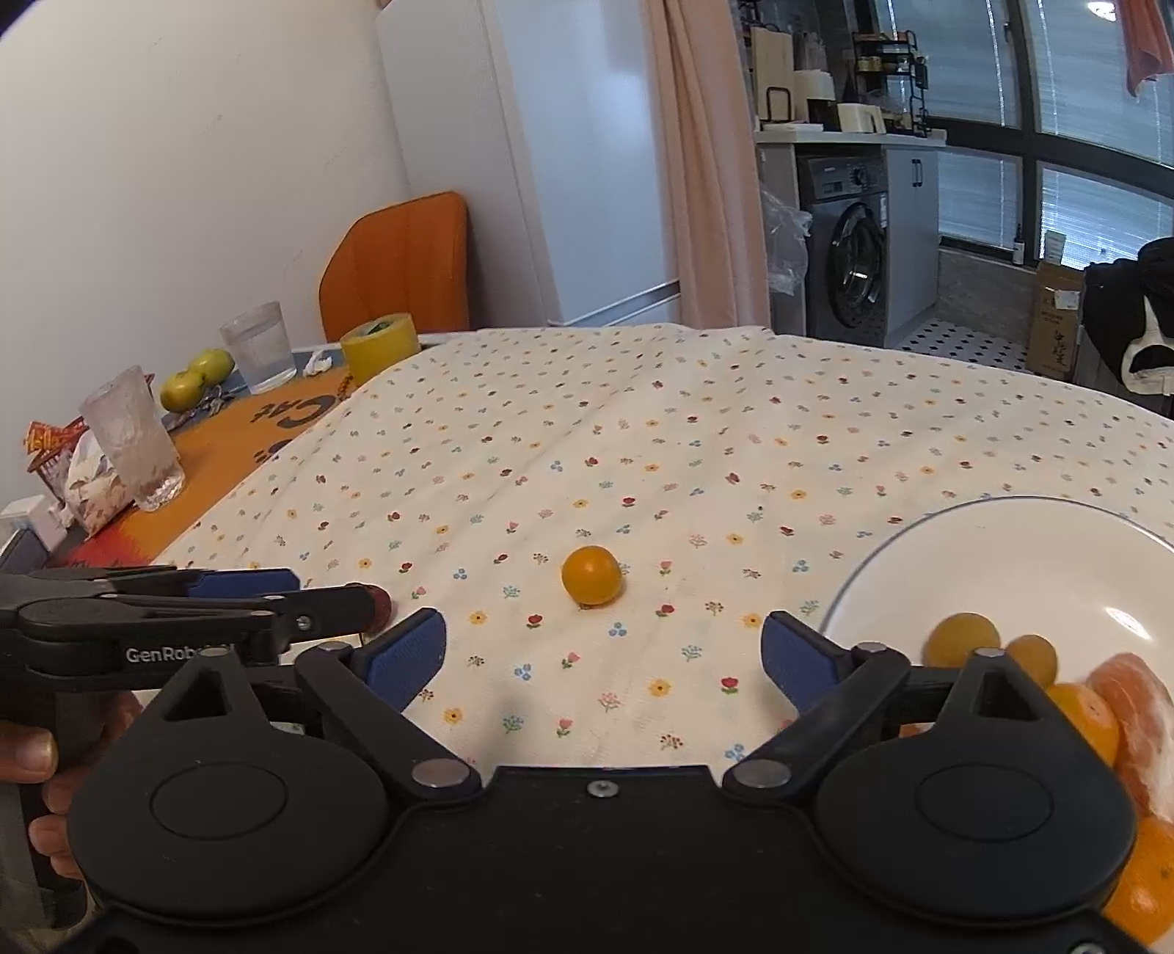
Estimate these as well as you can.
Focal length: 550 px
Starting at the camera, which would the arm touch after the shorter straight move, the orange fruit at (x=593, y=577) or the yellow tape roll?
the orange fruit
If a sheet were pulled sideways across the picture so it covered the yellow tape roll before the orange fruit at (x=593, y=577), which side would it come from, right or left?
left
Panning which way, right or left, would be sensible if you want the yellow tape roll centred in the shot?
left
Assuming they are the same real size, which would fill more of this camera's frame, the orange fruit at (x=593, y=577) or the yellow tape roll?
the orange fruit
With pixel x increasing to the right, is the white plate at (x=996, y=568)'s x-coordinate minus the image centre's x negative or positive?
positive
